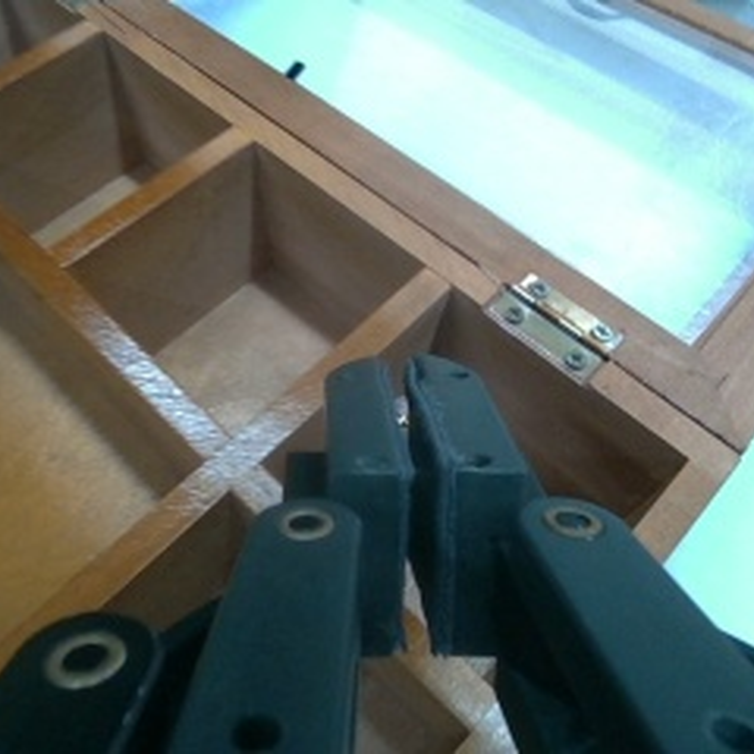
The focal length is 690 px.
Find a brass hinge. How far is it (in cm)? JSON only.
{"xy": [563, 334], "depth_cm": 13.9}
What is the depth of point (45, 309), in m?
0.16
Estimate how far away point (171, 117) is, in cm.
19.1
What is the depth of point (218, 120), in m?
0.17
